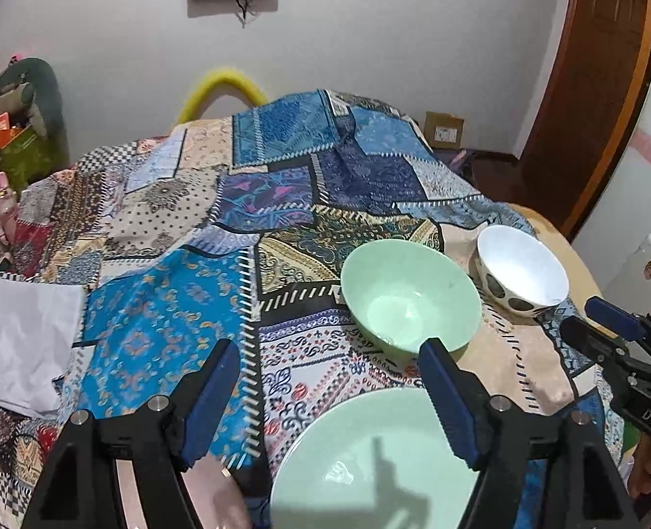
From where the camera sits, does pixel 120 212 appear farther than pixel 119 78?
No

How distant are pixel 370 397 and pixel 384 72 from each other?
1.631 metres

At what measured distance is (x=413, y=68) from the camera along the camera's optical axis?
1.357 m

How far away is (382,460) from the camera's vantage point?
19.8cm

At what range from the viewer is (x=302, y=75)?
128.0 cm

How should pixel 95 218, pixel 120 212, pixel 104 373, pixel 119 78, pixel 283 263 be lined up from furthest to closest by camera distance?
pixel 119 78 > pixel 95 218 > pixel 120 212 > pixel 283 263 > pixel 104 373

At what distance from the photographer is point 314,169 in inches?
23.93

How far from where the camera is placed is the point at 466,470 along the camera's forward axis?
7.24 inches

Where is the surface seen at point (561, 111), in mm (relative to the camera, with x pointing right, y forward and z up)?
(1632, 1380, 1072)

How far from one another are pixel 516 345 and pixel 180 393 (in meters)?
0.331

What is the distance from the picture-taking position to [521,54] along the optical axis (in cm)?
131.4

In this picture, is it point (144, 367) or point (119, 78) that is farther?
point (119, 78)

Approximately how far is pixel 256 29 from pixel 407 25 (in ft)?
2.551

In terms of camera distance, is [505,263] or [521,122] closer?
[505,263]

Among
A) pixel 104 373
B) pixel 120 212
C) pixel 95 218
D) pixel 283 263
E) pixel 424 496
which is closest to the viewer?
pixel 424 496

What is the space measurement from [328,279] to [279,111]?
0.555 m

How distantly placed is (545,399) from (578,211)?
1.255m

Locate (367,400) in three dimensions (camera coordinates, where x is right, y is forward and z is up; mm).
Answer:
(33, 220, -109)

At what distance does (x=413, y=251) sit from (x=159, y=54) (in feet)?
4.784

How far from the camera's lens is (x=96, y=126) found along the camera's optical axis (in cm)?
109.1

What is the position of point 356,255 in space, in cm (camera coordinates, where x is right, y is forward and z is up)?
(3.1, 30.4, 0.9)

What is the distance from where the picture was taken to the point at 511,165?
2.007 metres

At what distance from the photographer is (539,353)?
27.1cm
